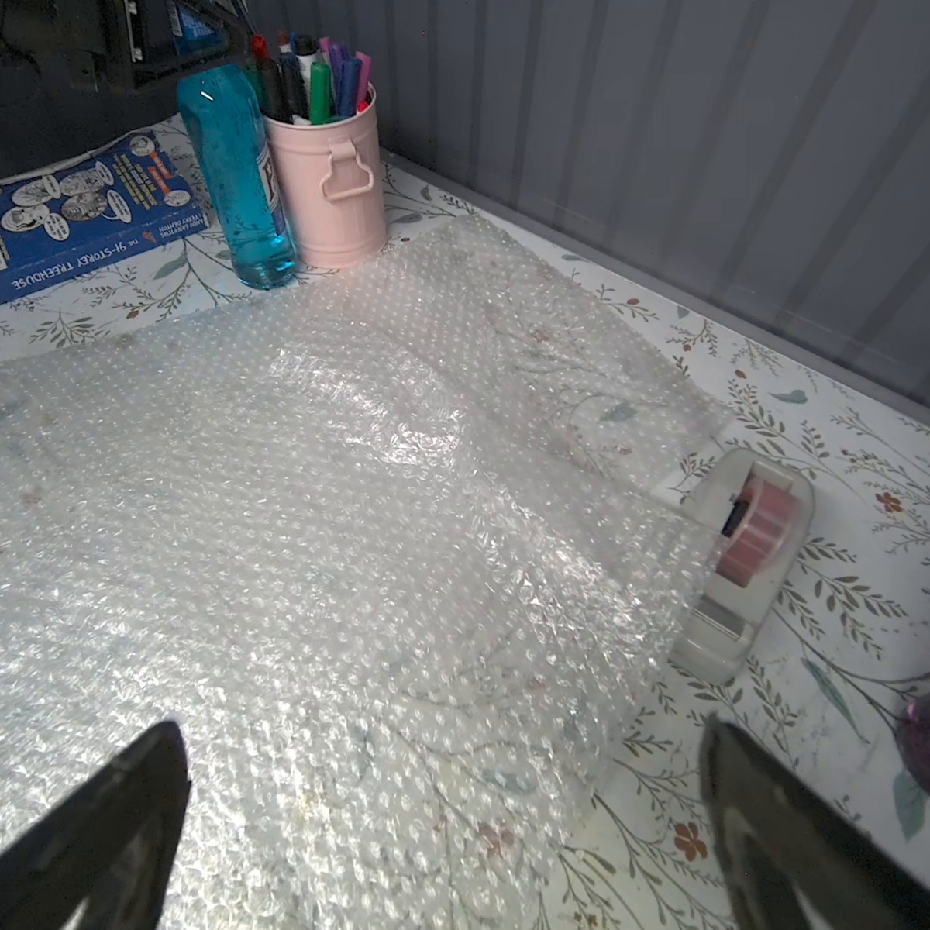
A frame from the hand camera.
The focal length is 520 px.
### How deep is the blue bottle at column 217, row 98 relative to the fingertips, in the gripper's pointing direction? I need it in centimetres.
~33.8 centimetres.

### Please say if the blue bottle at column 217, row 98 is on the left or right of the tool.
Left.

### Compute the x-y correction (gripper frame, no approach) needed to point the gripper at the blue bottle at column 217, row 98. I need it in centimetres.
Left 15.5 centimetres, up 13.0 centimetres.

